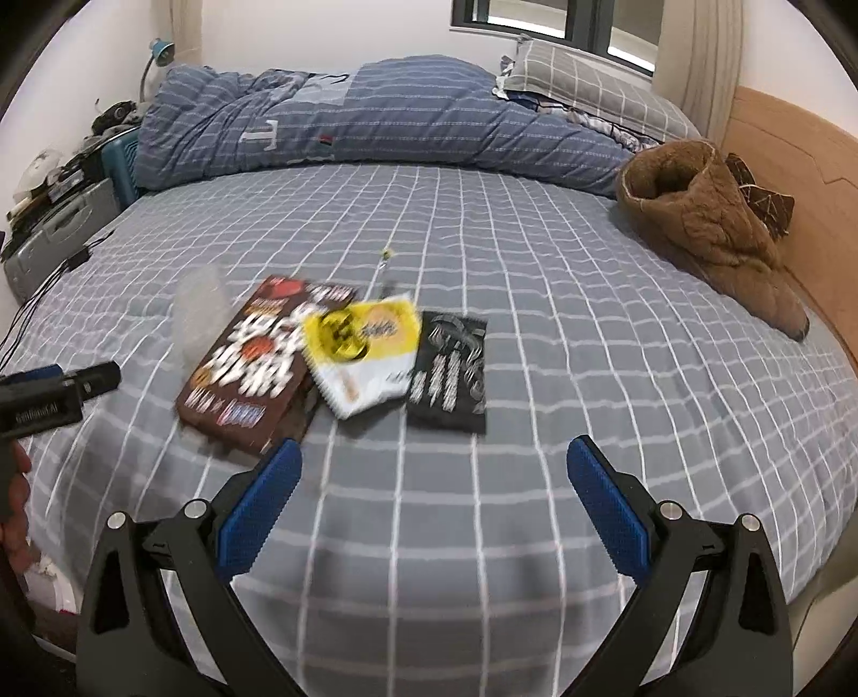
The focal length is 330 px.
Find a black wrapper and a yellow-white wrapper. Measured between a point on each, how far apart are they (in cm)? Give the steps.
Black wrapper: pixel (451, 370), depth ≈ 25.0 cm
Yellow-white wrapper: pixel (365, 349), depth ≈ 23.6 cm
Offset across the image ≈ 6.5 cm
Depth offset = 25.0 - 23.6 = 1.4 cm
Total distance = sqrt(offset across the image^2 + depth offset^2) = sqrt(6.5^2 + 1.4^2) = 6.6 cm
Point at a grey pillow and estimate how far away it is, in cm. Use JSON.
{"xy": [590, 91], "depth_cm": 60.9}
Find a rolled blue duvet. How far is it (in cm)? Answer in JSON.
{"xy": [376, 118], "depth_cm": 62.4}
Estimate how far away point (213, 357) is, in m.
0.20
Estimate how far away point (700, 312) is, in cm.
35.9
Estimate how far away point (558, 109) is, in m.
0.66
